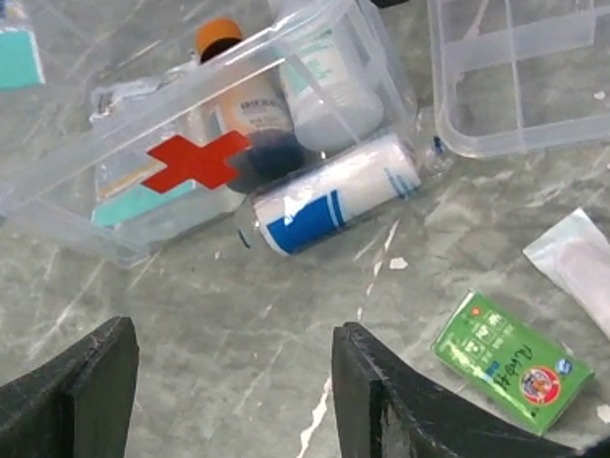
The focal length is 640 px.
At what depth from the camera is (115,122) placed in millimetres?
263

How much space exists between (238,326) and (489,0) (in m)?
0.22

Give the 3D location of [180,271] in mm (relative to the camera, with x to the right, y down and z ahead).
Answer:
(-74, 25, 372)

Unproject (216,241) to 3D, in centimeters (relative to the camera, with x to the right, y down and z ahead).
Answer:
(-5.2, 0.8, 36.8)

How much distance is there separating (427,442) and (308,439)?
0.25 m

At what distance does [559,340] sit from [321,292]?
11.5 centimetres

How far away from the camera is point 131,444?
0.35 m

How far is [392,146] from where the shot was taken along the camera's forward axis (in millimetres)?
311

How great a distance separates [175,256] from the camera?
376 millimetres

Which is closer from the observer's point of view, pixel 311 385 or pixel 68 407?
pixel 68 407

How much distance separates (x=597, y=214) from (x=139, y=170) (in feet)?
0.69

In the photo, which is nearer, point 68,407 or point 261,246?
point 68,407

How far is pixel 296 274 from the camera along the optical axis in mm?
342

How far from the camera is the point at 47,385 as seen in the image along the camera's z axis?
9.9 centimetres

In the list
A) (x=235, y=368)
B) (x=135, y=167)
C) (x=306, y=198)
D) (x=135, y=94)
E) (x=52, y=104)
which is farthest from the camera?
(x=52, y=104)

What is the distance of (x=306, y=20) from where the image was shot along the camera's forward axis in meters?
0.23

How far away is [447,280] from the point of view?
0.31 m

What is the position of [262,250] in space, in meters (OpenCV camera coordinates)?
(-0.024, 0.012, 0.354)

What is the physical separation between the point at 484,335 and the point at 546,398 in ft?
0.11

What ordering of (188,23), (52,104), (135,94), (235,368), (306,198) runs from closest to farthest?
(306,198), (235,368), (135,94), (188,23), (52,104)

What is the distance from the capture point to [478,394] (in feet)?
0.95

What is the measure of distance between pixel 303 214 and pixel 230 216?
0.07 meters
